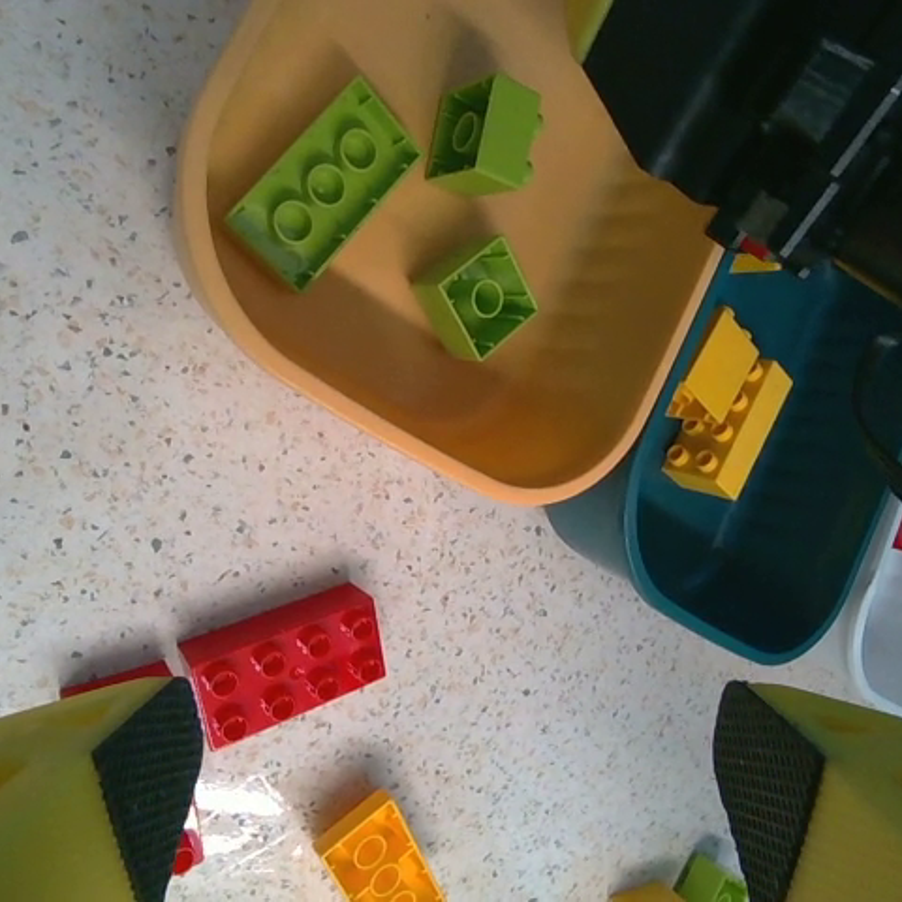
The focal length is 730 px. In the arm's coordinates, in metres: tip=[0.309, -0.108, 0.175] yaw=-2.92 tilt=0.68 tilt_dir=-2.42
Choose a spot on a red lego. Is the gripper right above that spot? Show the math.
Red lego: pixel (273, 666)
Where the gripper would land: (157, 489)
Error right in the image ≈ 0.028 m
Error up in the image ≈ -0.059 m
Image right, in the arm's axes = (cos(yaw), sin(yaw)) = (cos(-2.92), sin(-2.92)) = (-0.976, -0.220)
Image up, in the arm's axes = (-sin(yaw), cos(yaw)) = (0.220, -0.976)
Move = error right * image right + error up * image up = 0.028 * (-0.976, -0.220) + (-0.059) * (0.220, -0.976) = (-0.040, 0.051) m
Target = tip + move = (0.309, -0.108) + (-0.040, 0.051) = (0.269, -0.057) m
Length of the move = sqrt((-0.040)^2 + 0.051^2) = 0.065 m
Lined up (within 0.02 m)? 0.065 >= 0.02, so no
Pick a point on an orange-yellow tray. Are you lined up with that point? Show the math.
Orange-yellow tray: pixel (528, 423)
Where the gripper would land: (157, 489)
Error right in the image ≈ 0.129 m
Error up in the image ≈ 0.014 m
Image right, in the arm's axes = (cos(yaw), sin(yaw)) = (cos(-2.92), sin(-2.92)) = (-0.976, -0.220)
Image up, in the arm's axes = (-sin(yaw), cos(yaw)) = (0.220, -0.976)
Move = error right * image right + error up * image up = 0.129 * (-0.976, -0.220) + 0.014 * (0.220, -0.976) = (-0.123, -0.042) m
Target = tip + move = (0.309, -0.108) + (-0.123, -0.042) = (0.186, -0.150) m
Length of the move = sqrt((-0.123)^2 + (-0.042)^2) = 0.130 m
Lined up (within 0.02 m)? 0.130 >= 0.02, so no
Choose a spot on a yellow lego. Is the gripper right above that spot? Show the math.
Yellow lego: pixel (713, 455)
Where the gripper would land: (157, 489)
Error right in the image ≈ 0.227 m
Error up in the image ≈ -0.007 m (measured parallel to the ground, though from here the point appears above the landing spot)
Image right, in the arm's axes = (cos(yaw), sin(yaw)) = (cos(-2.92), sin(-2.92)) = (-0.976, -0.220)
Image up, in the arm's axes = (-sin(yaw), cos(yaw)) = (0.220, -0.976)
Move = error right * image right + error up * image up = 0.227 * (-0.976, -0.220) + (-0.007) * (0.220, -0.976) = (-0.223, -0.043) m
Target = tip + move = (0.309, -0.108) + (-0.223, -0.043) = (0.086, -0.151) m
Length of the move = sqrt((-0.223)^2 + (-0.043)^2) = 0.227 m
Lined up (within 0.02 m)? 0.227 >= 0.02, so no
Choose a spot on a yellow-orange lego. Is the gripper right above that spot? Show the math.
Yellow-orange lego: pixel (707, 389)
Where the gripper would land: (157, 489)
Error right in the image ≈ 0.213 m
Error up in the image ≈ 0.024 m
Image right, in the arm's axes = (cos(yaw), sin(yaw)) = (cos(-2.92), sin(-2.92)) = (-0.976, -0.220)
Image up, in the arm's axes = (-sin(yaw), cos(yaw)) = (0.220, -0.976)
Move = error right * image right + error up * image up = 0.213 * (-0.976, -0.220) + 0.024 * (0.220, -0.976) = (-0.203, -0.070) m
Target = tip + move = (0.309, -0.108) + (-0.203, -0.070) = (0.106, -0.178) m
Length of the move = sqrt((-0.203)^2 + (-0.070)^2) = 0.215 m
Lined up (within 0.02 m)? 0.215 >= 0.02, so no
